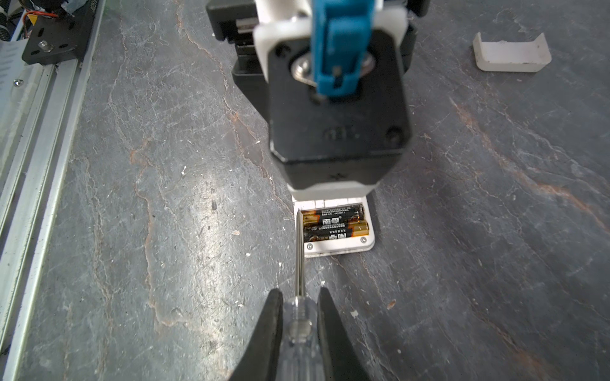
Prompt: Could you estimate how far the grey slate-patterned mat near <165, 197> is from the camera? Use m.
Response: Its depth is about 0.185 metres.

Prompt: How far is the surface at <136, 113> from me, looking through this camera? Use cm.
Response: The surface at <136, 113> sits about 22.1 centimetres away.

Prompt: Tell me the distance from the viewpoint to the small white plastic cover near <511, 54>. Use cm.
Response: Roughly 19.8 centimetres from the viewpoint.

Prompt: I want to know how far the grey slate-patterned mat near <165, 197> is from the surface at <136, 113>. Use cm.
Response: ~10.2 centimetres

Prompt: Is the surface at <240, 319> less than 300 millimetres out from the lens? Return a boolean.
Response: True

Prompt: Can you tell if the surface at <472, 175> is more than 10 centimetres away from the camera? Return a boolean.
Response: True

